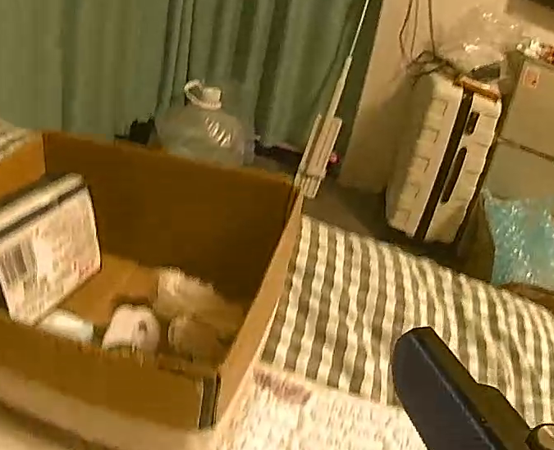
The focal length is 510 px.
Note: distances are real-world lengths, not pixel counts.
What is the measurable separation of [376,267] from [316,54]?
178.6cm

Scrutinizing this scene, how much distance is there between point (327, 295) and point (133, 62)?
1.782 metres

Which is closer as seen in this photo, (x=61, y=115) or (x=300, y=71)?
(x=61, y=115)

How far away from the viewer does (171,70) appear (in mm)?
2196

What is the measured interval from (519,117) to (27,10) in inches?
63.01

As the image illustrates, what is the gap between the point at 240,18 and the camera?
2.091 meters

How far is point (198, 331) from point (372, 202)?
6.184 ft

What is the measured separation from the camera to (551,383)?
0.423m

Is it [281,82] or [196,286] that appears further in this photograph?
[281,82]

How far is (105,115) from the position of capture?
1880 millimetres

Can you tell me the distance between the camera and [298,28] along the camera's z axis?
2046 millimetres

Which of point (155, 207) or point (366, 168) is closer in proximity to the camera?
point (155, 207)

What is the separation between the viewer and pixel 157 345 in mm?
338

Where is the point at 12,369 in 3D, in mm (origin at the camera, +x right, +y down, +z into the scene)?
(-138, 81, 238)

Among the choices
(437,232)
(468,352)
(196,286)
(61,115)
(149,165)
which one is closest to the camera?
(196,286)

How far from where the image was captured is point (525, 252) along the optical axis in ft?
4.444

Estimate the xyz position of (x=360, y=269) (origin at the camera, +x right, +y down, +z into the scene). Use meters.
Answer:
(0.079, 0.042, 0.472)

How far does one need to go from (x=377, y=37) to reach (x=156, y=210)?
1.800m

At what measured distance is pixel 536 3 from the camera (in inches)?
66.22

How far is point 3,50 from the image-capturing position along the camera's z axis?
1.212 m

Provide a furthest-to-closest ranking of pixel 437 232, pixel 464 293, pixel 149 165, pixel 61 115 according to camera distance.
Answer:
pixel 437 232 > pixel 61 115 > pixel 464 293 > pixel 149 165

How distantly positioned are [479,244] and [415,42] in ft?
2.879

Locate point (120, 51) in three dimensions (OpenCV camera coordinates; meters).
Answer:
(-0.593, -0.671, 1.804)
